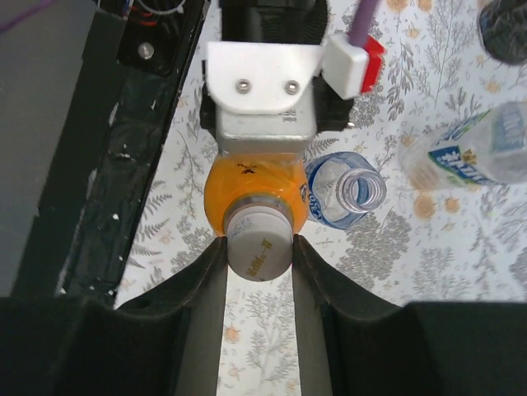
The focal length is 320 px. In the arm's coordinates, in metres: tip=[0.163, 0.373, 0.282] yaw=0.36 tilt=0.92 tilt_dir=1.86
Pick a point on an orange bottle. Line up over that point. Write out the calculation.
Orange bottle: at (255, 191)
Spot straight below the gripper: (260, 243)
Offset right in the picture ≈ -0.002 m
Offset up in the picture ≈ 0.024 m
Picture right, in the arm's axes = (cos(yaw), sin(yaw)) = (cos(0.36), sin(0.36)) = (0.936, 0.352)
Picture up, in the arm's axes = (-sin(yaw), cos(yaw)) = (-0.352, 0.936)
Move = offset right * picture right + offset up * picture up = -0.002 * (0.936, 0.352) + 0.024 * (-0.352, 0.936) = (-0.010, 0.022) m
Goal = tip + move = (0.163, 0.373) + (-0.010, 0.022) = (0.153, 0.395) m
Length of the move = sqrt((-0.010)^2 + 0.022^2) = 0.024 m
Already lined up (within 0.02 m)? 0.024 >= 0.02, so no
